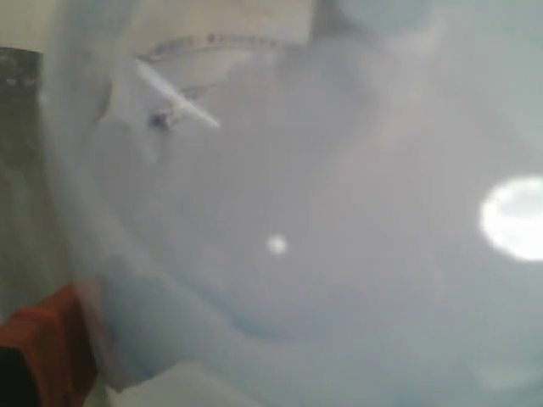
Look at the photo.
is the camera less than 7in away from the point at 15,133 No.
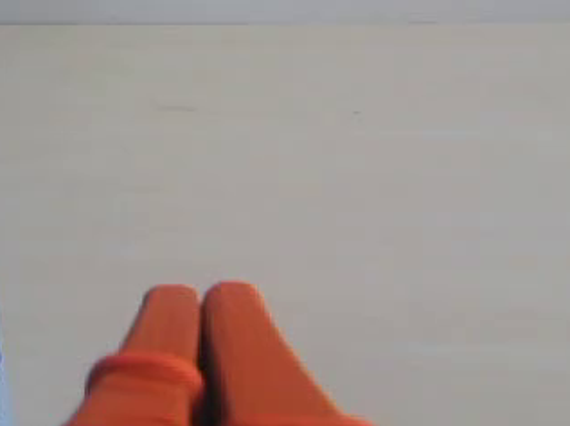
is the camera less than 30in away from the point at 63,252 Yes.
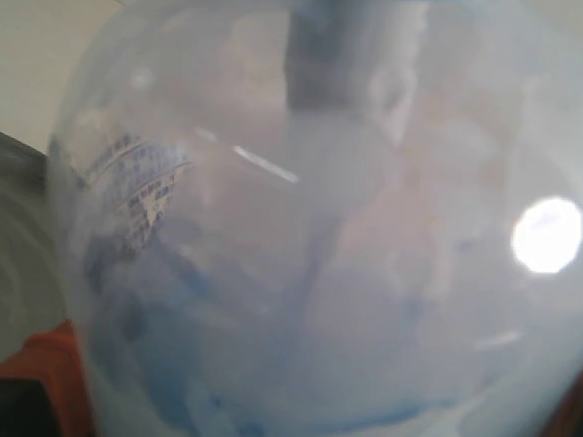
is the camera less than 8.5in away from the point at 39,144 No.
